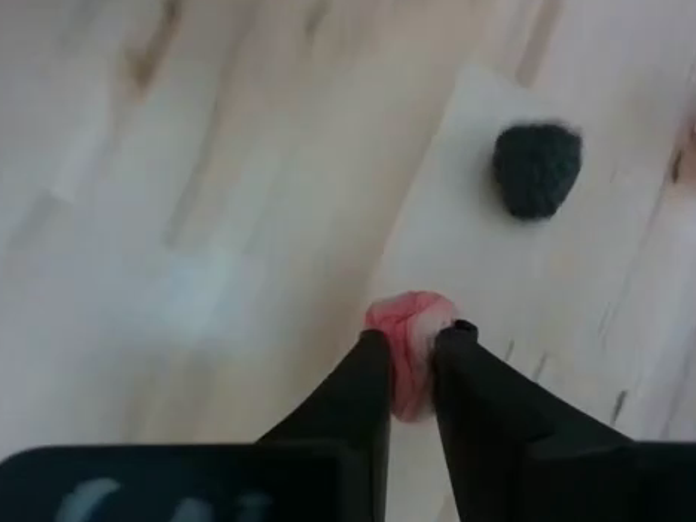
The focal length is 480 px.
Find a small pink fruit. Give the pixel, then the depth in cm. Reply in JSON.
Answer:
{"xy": [408, 323], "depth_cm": 10.7}

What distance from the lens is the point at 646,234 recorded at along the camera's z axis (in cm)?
14.6

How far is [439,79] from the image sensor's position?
0.145 m

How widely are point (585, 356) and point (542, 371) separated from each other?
0.014m

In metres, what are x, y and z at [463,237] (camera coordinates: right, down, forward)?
(0.034, -0.007, 0.141)

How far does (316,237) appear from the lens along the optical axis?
13.8 centimetres

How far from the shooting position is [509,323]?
139 mm

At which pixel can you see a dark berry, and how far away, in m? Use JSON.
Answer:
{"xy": [537, 168], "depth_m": 0.128}

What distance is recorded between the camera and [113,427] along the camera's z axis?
0.128 m

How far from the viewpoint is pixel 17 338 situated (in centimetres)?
12.9

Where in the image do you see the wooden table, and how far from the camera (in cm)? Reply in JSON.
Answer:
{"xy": [107, 170], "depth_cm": 13.5}

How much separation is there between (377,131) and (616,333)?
9.4cm

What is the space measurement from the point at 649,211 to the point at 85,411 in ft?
0.569

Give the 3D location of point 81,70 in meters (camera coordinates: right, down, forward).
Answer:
(-0.075, -0.054, 0.138)

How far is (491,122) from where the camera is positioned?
5.72 inches

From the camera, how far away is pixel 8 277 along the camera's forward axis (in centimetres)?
13.0

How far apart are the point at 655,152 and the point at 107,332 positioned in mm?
172
